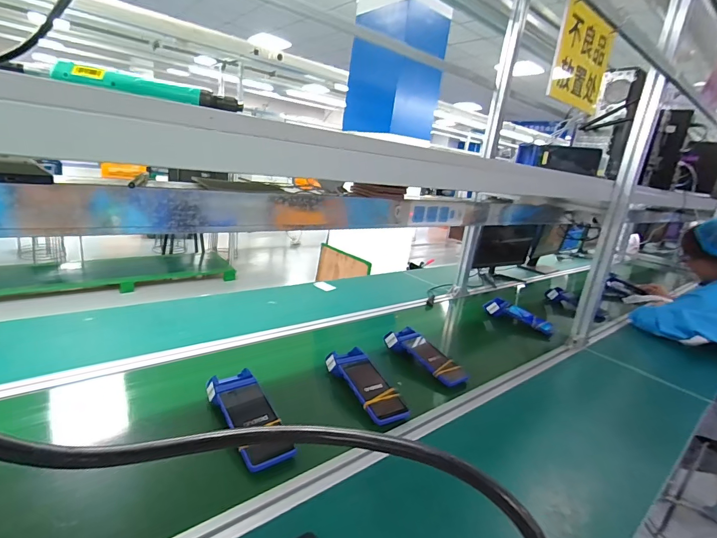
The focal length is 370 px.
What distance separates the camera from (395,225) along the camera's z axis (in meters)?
0.772

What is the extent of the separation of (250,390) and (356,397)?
0.693ft

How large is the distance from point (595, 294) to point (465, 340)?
460 mm

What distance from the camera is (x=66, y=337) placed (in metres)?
0.886

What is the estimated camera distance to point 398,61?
87.36 inches

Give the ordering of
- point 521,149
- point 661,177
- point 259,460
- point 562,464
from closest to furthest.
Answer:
point 259,460 < point 562,464 < point 521,149 < point 661,177

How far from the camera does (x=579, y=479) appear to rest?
0.692 meters

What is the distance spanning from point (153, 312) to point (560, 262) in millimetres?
2390

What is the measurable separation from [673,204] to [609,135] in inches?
34.08

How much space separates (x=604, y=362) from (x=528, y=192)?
0.540m

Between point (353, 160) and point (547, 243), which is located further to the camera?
point (547, 243)

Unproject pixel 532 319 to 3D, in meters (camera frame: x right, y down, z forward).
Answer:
(0.560, 0.161, 1.245)

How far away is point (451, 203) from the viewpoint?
0.835 m

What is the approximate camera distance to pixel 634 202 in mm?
1859

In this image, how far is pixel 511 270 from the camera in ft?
6.882

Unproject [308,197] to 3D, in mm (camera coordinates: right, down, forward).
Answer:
(-87, -125, 638)

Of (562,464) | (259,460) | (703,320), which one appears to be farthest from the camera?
(703,320)

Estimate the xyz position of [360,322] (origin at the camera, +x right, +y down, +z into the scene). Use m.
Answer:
(0.005, 0.194, 1.368)

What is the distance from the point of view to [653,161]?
4.720ft

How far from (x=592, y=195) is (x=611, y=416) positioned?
588 mm

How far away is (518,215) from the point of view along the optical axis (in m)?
1.251

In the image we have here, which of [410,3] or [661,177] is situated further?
[410,3]
